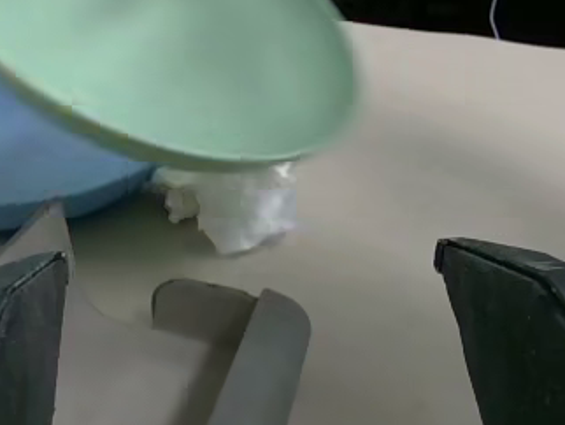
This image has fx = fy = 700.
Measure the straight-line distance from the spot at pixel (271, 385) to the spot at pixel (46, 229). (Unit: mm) 86
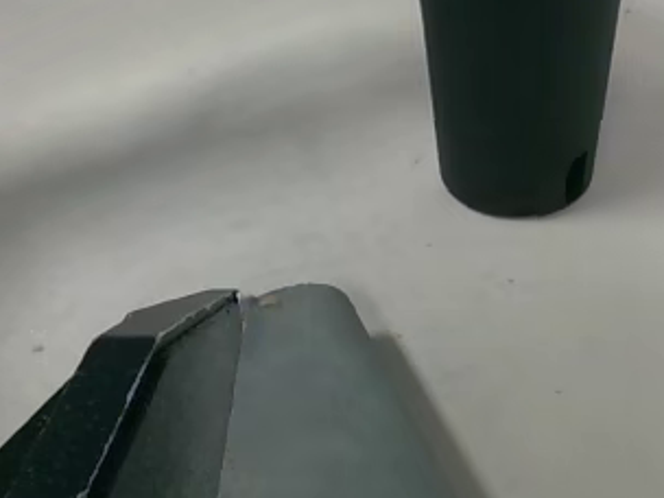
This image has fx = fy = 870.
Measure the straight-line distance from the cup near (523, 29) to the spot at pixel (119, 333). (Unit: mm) 198
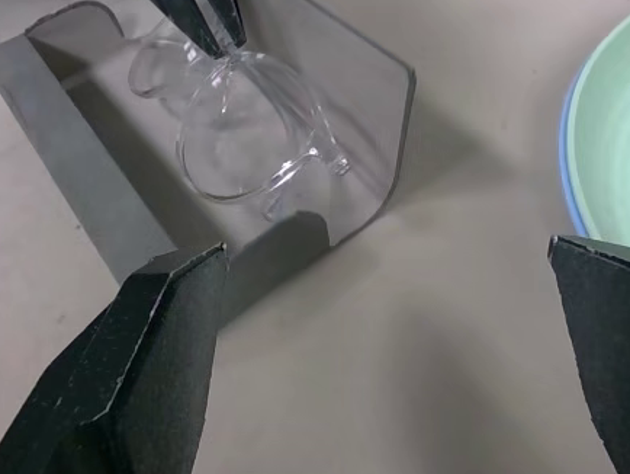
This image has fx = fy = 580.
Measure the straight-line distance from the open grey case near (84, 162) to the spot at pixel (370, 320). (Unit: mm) 105
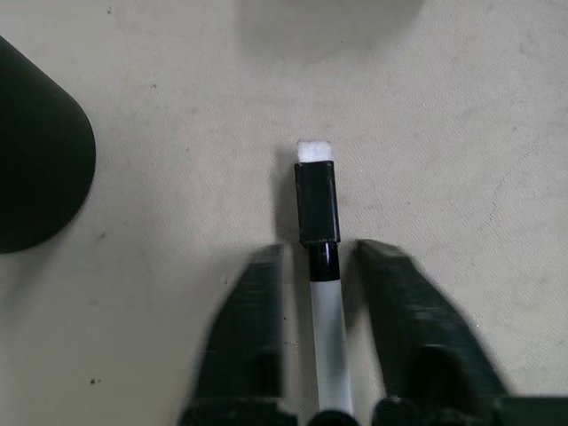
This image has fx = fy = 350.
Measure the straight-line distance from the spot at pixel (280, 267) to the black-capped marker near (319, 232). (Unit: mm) 22
